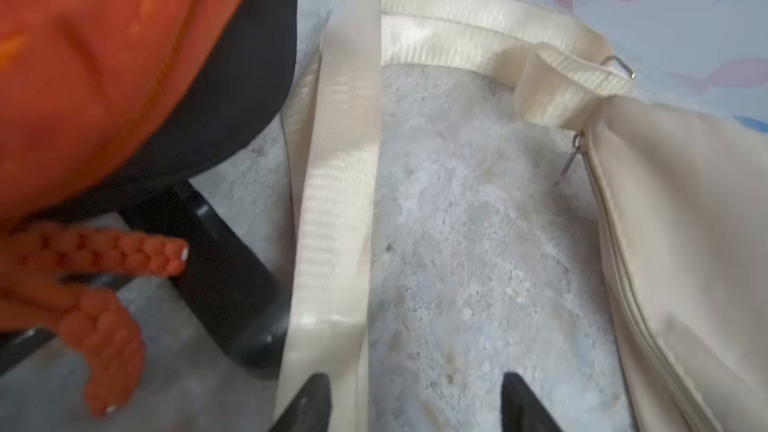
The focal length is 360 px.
Is the beige strap still farther away than 0.28 meters along the line the tool tip is pointing? Write 1 for yes and 0 for no.
0
I need to line up with the orange bag at 27,103. How far sideways in m? Just the number. Positive means right.
-0.07
What left-right and up-down translation of the end effector aligns it with the beige strap, leaving depth alone in m? Just the number. Count right and up as positive.
(+0.00, +0.08)
Tell me how far into the scene the orange bag at 27,103 sits, measured from the camera. (in m) Just the number.
0.06
